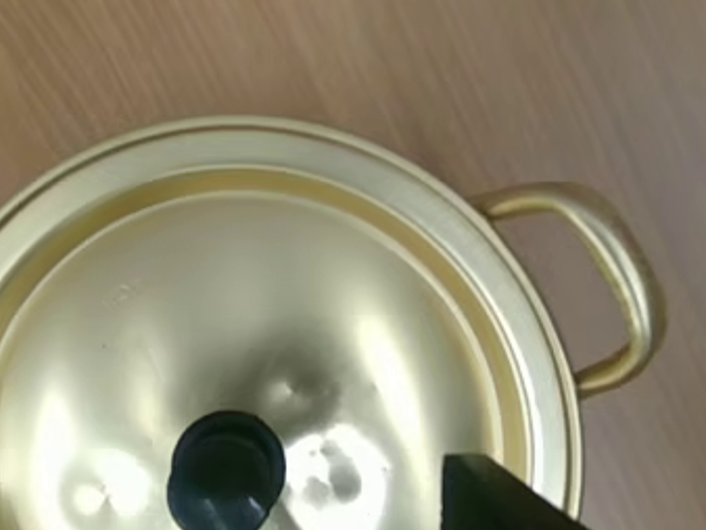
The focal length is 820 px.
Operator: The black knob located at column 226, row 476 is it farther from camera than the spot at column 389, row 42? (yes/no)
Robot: no
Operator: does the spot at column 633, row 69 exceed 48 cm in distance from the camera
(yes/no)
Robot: no
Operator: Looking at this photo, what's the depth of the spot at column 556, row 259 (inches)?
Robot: 10.8
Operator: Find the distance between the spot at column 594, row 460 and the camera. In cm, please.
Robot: 27.4
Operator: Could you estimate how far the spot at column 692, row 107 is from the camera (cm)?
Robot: 27.9
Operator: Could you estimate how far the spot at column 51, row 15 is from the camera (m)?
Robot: 0.264
